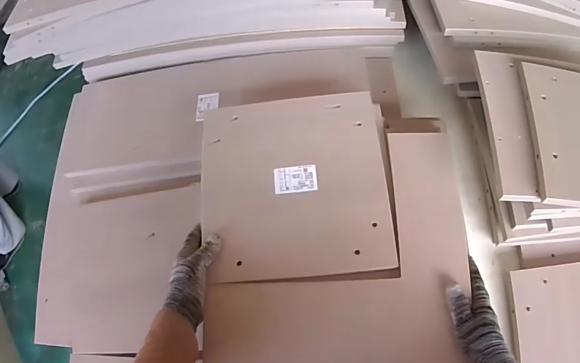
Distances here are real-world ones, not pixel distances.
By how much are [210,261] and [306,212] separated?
0.15 metres

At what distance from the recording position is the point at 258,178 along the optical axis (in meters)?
0.61

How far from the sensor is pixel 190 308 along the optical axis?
19.82 inches

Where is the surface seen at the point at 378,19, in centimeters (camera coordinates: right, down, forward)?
(15.4, -29.1, 69.1)

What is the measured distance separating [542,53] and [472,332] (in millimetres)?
539

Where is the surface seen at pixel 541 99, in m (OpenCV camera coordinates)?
(0.357, -0.130, 0.517)

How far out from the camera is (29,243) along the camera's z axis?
166.6 cm

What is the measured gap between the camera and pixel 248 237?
57.3cm

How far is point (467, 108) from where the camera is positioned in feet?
2.34

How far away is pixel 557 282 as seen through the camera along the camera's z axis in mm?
577

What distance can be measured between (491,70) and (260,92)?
0.42m

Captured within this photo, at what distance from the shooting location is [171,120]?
0.77 metres

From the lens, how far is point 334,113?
637 millimetres

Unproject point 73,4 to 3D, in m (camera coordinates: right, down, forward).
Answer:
(-0.350, -0.302, 0.577)

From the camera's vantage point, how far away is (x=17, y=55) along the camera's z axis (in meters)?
0.66
